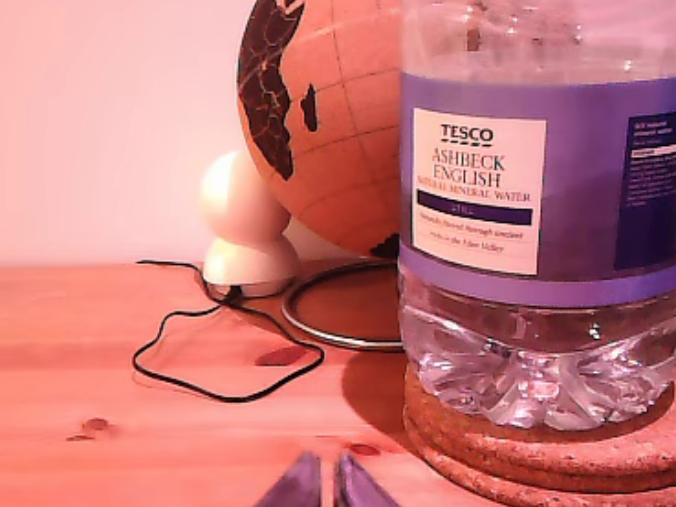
Tell me how far into the scene point [286, 324] sits, measured from the camera. The camera's distance to point [286, 324] comes out to 66.0 cm.
Straight-line distance, point [286, 324] to point [176, 99]? Taking depth into account, point [286, 324] and point [176, 99] are 23.4 cm apart.
What's the distance between point [336, 22] and point [226, 451]? The distance of point [336, 22] from point [226, 451] is about 27.0 cm.
Find the distance between point [336, 22] and the camera. Point [336, 22] appears at a camera distance of 52.4 cm.
What is the depth value of point [534, 152]? From where the picture was taken, point [534, 152] is about 36.5 cm away.
Say the depth of point [173, 273]. Looking through the camera, point [173, 273] is about 77.6 cm away.
Work out how far point [226, 451] is from the camera's viewpoint. From where the picture was taken, point [226, 451] is about 48.4 cm away.
What distance separates point [534, 152] from point [233, 480]? The direct distance between point [534, 152] and point [233, 480] works out to 23.9 cm.
